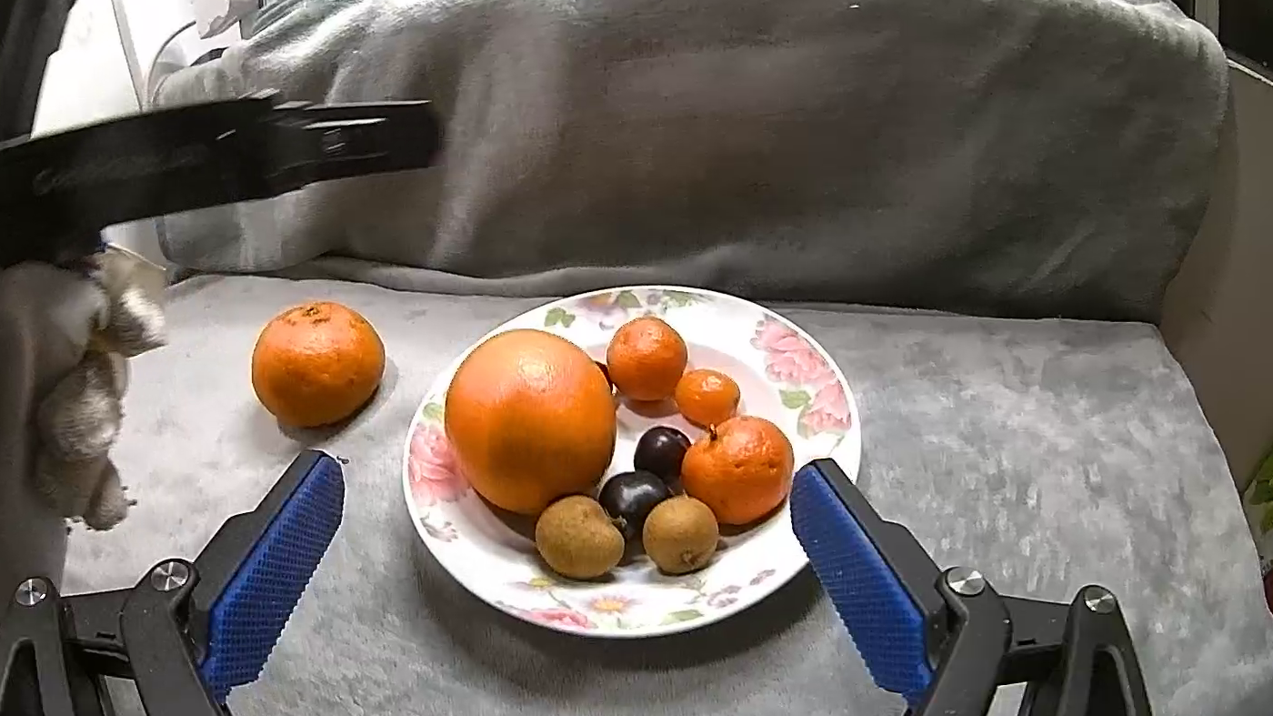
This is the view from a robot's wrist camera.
Does the orange at column 526, row 408 measure less than 10 cm from side to side? yep
Any idea how far the brown kiwi at column 576, row 539 is from the floral plate at column 788, row 382? Reply in plain English. The vector from the brown kiwi at column 576, row 539 to the floral plate at column 788, row 382 has a length of 11.5 cm.
